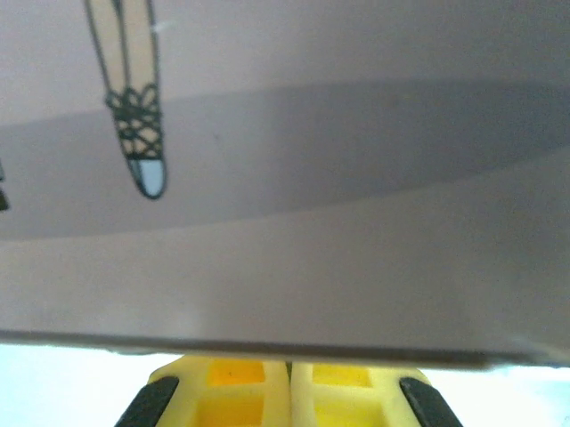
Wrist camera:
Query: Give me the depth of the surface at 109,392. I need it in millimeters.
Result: About 169 millimeters
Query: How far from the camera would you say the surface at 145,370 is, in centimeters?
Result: About 15.8 centimeters
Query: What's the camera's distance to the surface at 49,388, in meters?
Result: About 0.181 meters
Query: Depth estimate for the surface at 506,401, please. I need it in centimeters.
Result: About 11.7 centimeters
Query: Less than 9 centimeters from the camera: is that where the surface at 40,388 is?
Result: Nope
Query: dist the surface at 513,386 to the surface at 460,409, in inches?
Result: About 0.8 inches
